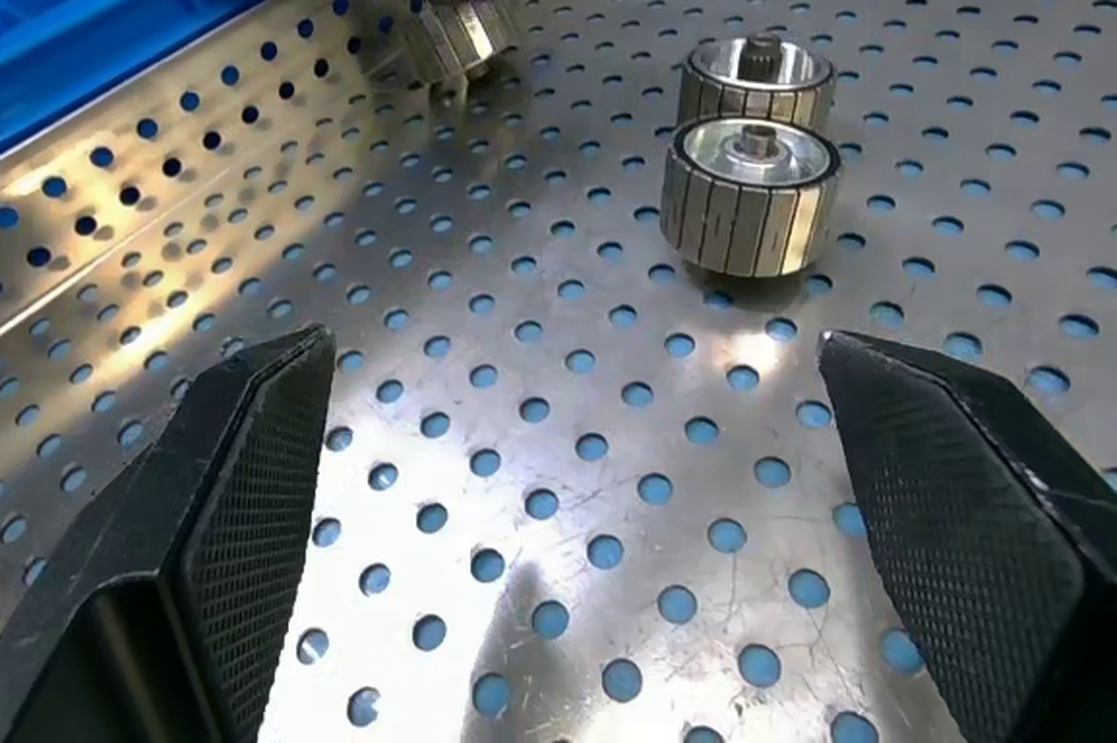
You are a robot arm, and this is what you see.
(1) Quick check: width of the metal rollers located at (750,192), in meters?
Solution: 0.034
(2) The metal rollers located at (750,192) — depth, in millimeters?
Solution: 148
